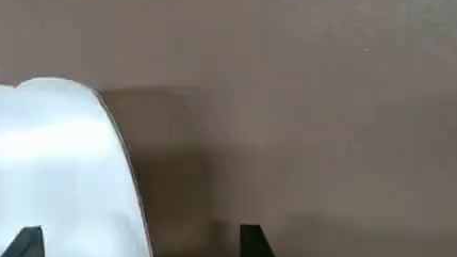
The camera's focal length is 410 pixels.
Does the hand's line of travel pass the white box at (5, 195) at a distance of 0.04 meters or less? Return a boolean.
false
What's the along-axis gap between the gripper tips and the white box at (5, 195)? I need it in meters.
0.015 meters
